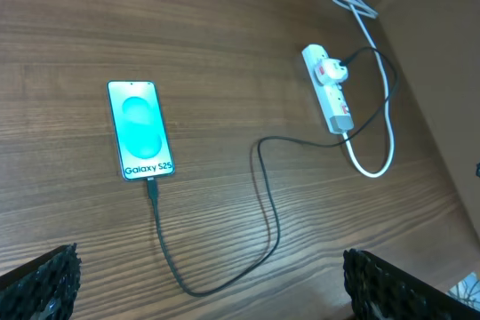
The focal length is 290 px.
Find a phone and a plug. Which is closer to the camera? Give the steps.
Phone: pixel (145, 156), depth ≈ 38.6 cm
Plug: pixel (331, 72), depth ≈ 57.4 cm
Compare the depths: 38.6 < 57.4
Closer: phone
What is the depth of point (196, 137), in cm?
44.1
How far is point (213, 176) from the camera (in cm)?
43.4
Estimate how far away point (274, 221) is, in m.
0.457
